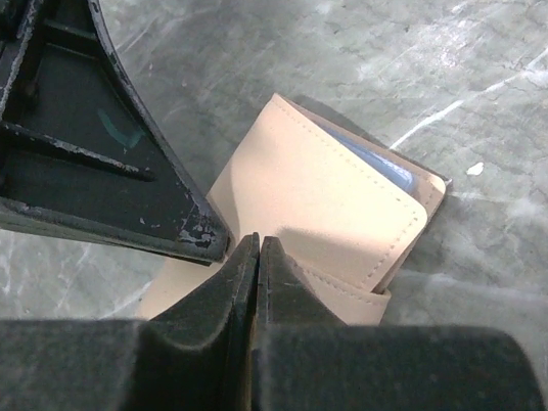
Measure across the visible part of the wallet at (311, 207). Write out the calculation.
Actual size: about 7.3 cm
Opposite edges: (227, 165), (406, 256)
Size in pixels = sqrt((406 - 227)^2 + (256 - 165)^2) = 201 px
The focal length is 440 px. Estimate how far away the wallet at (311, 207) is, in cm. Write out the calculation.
Depth = focal length * actual size / size in pixels = 440 * 7.3 / 201 = 16.0 cm
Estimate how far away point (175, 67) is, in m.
0.218
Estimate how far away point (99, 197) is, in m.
0.144
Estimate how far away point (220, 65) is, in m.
0.205
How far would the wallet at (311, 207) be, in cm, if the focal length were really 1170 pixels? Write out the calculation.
Depth = focal length * actual size / size in pixels = 1170 * 7.3 / 201 = 42.5 cm
